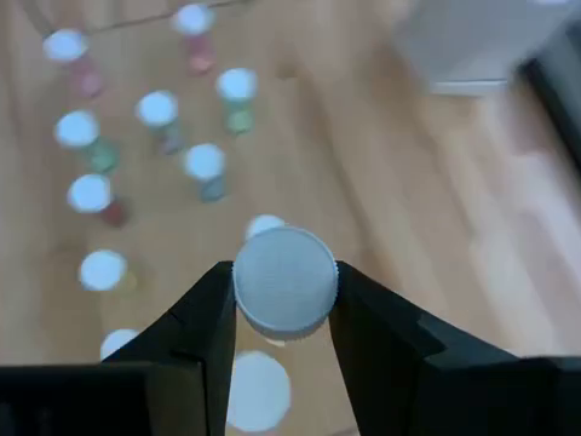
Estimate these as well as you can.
Edge to edge, the medicine bottle spans 3 centimeters.
The camera is separated from the medicine bottle by 10 centimeters.
